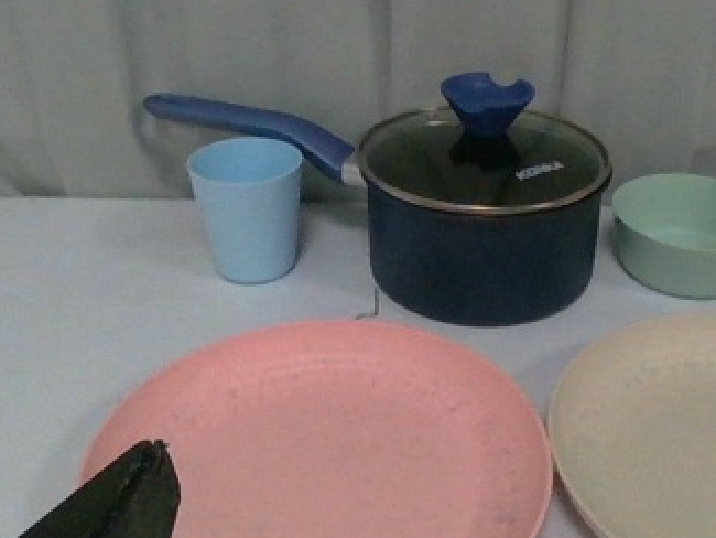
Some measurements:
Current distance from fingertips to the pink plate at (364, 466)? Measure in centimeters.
37 cm
